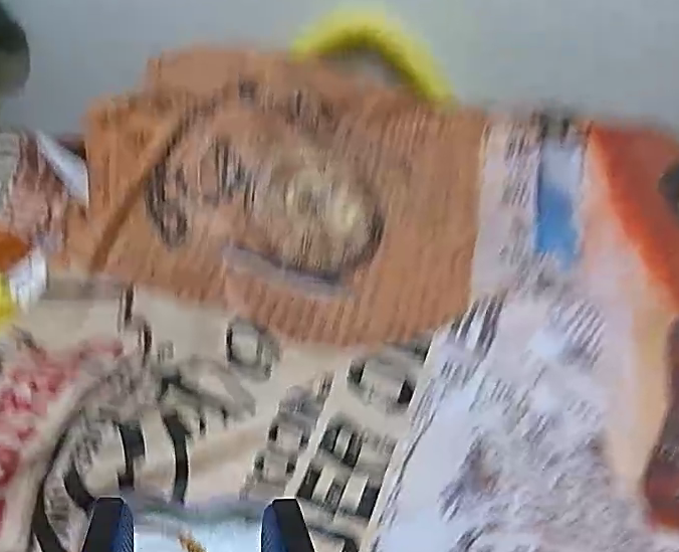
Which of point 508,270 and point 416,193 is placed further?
point 416,193

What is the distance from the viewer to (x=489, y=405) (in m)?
0.36

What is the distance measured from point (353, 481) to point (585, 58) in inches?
46.82

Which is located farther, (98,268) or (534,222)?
(534,222)

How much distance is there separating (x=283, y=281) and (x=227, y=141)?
0.14 metres

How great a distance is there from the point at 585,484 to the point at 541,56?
1.12 meters

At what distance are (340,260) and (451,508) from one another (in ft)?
0.94

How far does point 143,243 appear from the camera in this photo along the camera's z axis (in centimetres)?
51.4

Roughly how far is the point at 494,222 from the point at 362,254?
15.4cm

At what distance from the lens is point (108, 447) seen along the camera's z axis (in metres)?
0.31

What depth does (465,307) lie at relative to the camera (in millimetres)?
508

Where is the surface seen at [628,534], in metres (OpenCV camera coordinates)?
(0.159, 0.124, 0.281)

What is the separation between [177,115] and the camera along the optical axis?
556mm

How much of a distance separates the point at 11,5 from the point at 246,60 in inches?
44.98

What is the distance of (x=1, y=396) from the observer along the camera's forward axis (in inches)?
12.86

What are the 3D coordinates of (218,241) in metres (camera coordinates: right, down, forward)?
(-0.101, -0.029, 0.515)

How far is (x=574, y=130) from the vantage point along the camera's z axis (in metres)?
0.69

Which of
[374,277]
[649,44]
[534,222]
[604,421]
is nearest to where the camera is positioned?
[604,421]

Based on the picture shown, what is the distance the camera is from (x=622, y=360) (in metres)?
0.40

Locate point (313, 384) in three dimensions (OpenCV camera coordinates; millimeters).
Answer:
(-14, 61, 350)

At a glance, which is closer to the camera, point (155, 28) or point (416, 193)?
point (416, 193)

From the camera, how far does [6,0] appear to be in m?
1.38

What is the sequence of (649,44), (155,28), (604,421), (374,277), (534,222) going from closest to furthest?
(604,421), (374,277), (534,222), (649,44), (155,28)
